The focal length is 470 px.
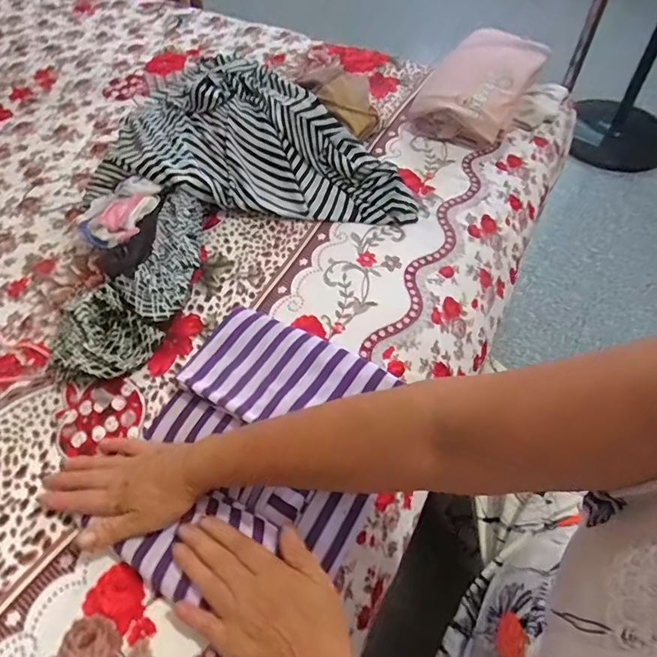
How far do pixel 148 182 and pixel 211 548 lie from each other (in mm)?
450

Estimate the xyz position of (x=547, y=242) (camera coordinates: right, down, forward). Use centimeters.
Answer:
(56.1, -22.0, 121.3)

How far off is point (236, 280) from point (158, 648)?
1.218 ft

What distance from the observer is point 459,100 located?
2.176 feet

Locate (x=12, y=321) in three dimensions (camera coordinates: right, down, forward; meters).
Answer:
(-0.371, -0.008, 0.557)

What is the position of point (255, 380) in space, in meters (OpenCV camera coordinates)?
(-0.073, 0.052, 0.473)

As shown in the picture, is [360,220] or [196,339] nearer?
[196,339]

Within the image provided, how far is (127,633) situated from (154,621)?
2.1 centimetres

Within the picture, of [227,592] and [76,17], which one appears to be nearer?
[227,592]

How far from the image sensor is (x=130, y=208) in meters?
0.582

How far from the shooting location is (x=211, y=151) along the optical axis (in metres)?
0.646

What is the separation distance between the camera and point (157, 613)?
1.236 feet

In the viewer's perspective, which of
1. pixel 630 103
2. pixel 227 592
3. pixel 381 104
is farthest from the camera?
pixel 630 103

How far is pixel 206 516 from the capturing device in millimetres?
401

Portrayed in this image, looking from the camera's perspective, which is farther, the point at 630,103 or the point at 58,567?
the point at 630,103

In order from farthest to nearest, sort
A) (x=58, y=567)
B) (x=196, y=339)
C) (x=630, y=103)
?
(x=630, y=103), (x=196, y=339), (x=58, y=567)

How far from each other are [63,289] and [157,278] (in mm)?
139

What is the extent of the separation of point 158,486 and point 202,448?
0.049 meters

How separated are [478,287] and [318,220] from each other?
219mm

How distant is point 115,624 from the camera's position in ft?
1.223

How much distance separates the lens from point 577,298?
1121 mm

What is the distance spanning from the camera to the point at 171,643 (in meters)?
0.365

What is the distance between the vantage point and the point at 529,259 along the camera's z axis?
119.2 cm
